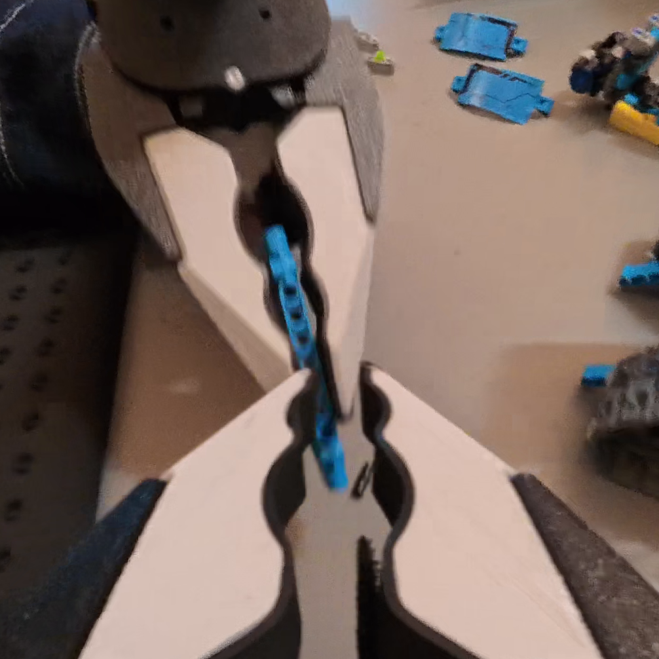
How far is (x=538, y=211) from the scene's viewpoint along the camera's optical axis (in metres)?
0.32

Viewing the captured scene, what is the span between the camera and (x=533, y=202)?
32.6 cm

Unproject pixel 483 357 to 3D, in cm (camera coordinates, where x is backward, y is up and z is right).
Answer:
(-26.0, -1.6, 7.7)

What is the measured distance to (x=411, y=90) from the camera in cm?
41.7

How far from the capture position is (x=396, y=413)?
0.11 meters

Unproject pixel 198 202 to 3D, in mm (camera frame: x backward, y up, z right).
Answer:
(-177, 37, -40)

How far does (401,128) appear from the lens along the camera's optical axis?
39.0cm

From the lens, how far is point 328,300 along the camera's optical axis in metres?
0.17

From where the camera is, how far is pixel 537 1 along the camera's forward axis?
1.548ft

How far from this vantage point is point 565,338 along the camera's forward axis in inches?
10.27

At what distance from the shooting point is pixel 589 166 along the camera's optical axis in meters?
0.34
